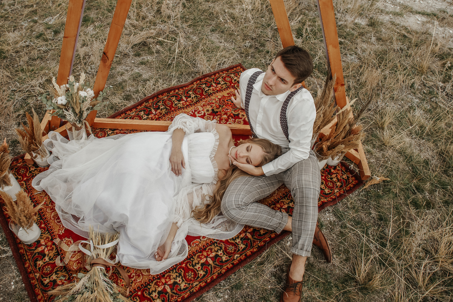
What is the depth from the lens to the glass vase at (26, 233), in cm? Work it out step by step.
Edge pixels: (9, 228), (40, 228)
True span across the line of sight ≈ 16.1 cm
Span in pixels = 40 - 9 = 31 px
Focal length ≈ 300 px
Depth = focal length × true span / span in pixels = 300 × 16.1 / 31 = 155.8 cm
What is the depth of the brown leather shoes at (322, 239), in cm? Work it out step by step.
Edge pixels: (317, 221), (329, 262)
True span across the line of sight ≈ 23.6 cm
Span in pixels = √((329 - 317)² + (262 - 221)²) = 43 px
Depth = focal length × true span / span in pixels = 300 × 23.6 / 43 = 164.7 cm
